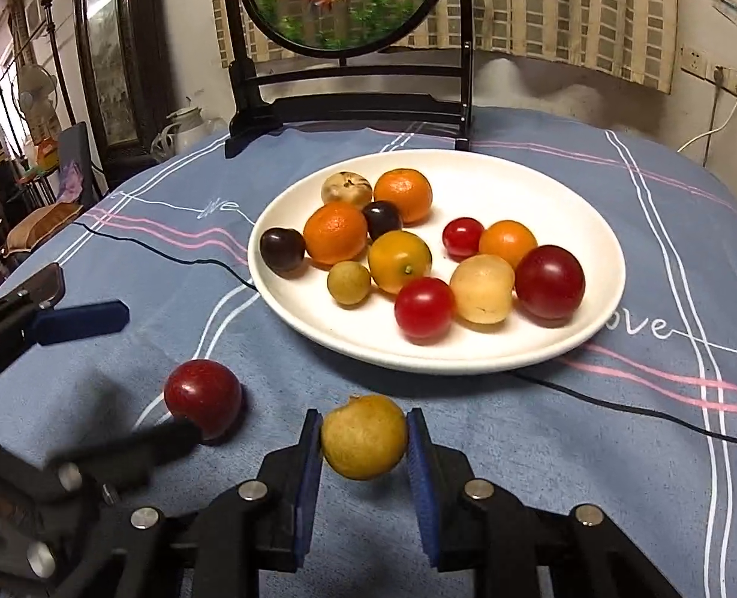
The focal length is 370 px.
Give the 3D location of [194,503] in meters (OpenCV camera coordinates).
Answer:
(-0.081, 0.093, 0.138)

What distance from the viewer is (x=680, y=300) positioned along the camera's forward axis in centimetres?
19.7

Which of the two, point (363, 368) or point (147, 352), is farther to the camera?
point (147, 352)

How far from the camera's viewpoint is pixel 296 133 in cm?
50.4

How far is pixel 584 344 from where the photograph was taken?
185 millimetres

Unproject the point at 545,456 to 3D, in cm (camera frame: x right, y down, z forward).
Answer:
(7.9, 6.9, 13.9)

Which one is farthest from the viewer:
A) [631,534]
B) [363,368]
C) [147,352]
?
[147,352]

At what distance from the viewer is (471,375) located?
17.5 centimetres

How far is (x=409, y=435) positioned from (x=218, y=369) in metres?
0.10

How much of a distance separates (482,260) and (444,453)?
4.78 inches

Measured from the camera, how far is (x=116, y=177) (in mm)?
1504

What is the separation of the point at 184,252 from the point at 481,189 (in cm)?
26.9

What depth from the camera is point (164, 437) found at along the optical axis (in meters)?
0.10

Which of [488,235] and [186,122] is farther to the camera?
[186,122]

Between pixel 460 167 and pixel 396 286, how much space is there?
0.586ft

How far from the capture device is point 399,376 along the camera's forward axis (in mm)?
185

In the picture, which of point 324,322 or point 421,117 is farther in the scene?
point 421,117

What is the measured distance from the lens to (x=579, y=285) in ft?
0.57

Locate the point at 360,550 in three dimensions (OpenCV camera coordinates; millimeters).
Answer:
(-3, 99, 121)

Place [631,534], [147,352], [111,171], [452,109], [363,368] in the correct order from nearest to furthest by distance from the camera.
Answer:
[631,534] < [363,368] < [147,352] < [452,109] < [111,171]

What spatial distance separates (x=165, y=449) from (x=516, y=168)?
1.075 ft

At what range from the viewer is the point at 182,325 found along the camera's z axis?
0.23 meters

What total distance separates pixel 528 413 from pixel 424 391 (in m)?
0.05
